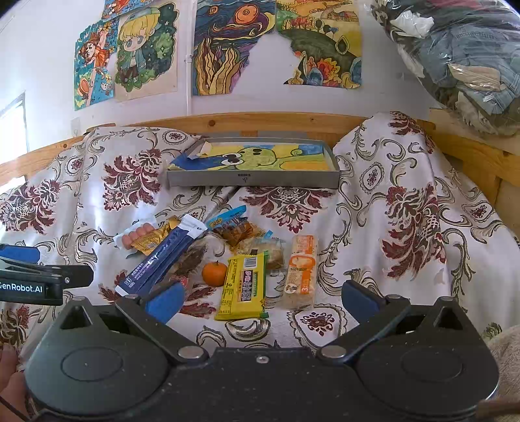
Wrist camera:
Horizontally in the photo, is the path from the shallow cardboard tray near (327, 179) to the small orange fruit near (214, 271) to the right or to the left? left
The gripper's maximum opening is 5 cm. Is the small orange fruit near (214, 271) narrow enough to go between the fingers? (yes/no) yes
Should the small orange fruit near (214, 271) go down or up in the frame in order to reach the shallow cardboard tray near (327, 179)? up
